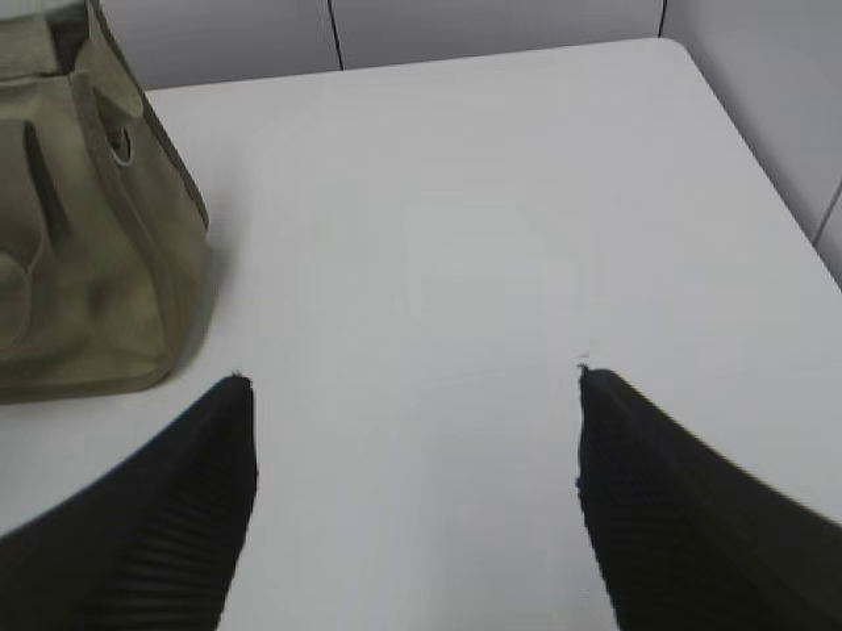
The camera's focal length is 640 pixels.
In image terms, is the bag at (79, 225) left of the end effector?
yes
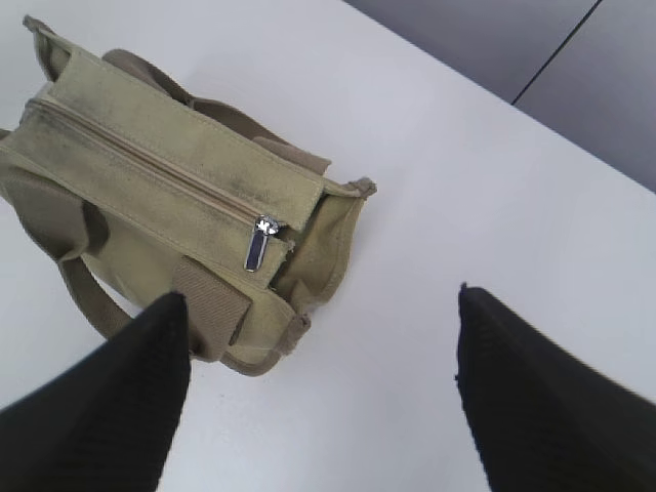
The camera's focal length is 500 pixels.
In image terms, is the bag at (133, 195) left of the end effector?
yes
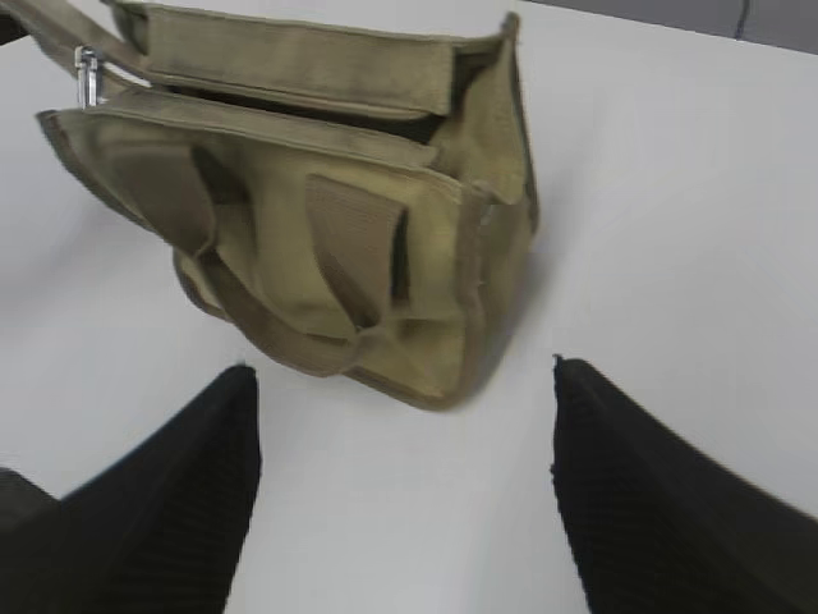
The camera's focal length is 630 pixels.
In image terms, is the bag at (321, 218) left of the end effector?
yes
